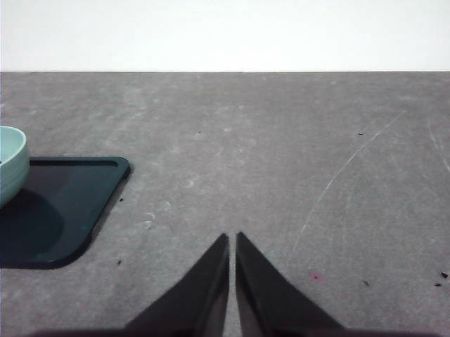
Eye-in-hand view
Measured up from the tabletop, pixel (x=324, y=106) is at 0.0 cm.
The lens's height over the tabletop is 20.9 cm.
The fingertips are 11.7 cm off the tabletop.
